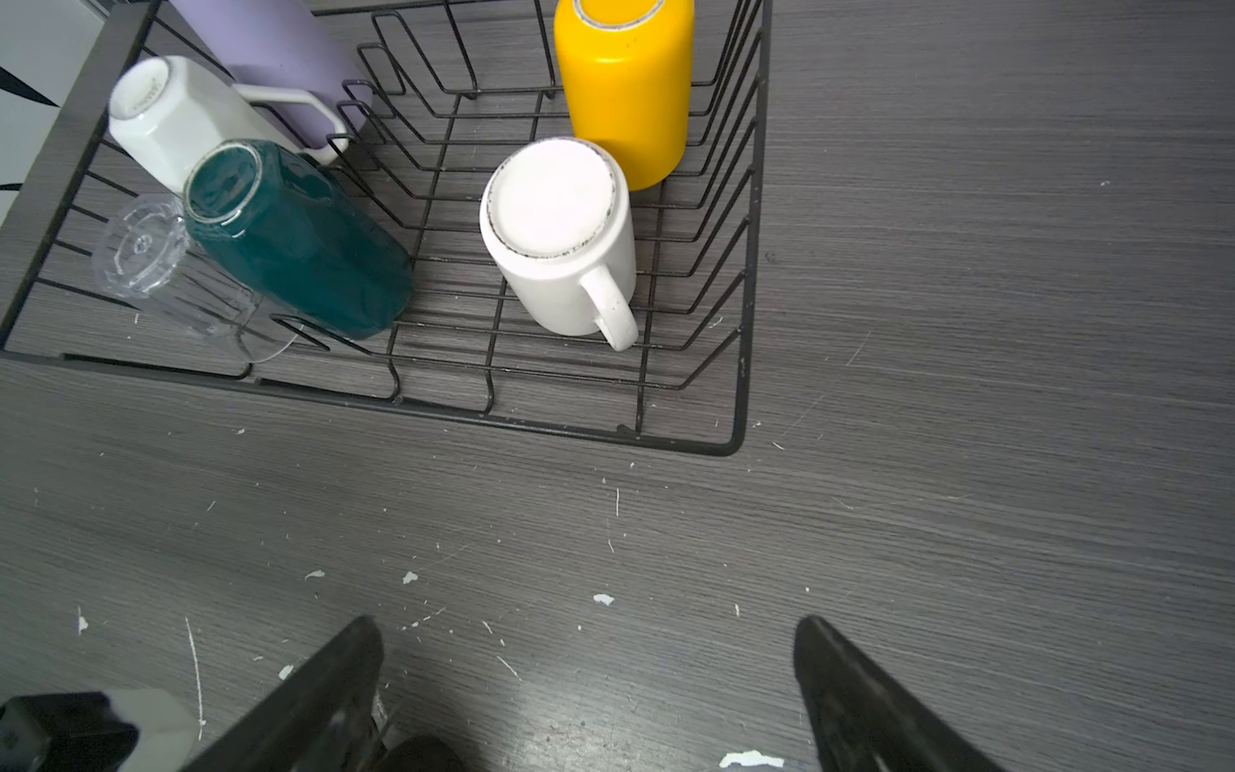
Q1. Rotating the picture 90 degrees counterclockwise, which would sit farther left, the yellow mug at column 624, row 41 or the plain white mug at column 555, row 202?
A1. the yellow mug

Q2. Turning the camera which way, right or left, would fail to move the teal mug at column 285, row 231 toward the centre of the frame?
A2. right

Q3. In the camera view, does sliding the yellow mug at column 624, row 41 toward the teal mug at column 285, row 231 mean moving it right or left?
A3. left

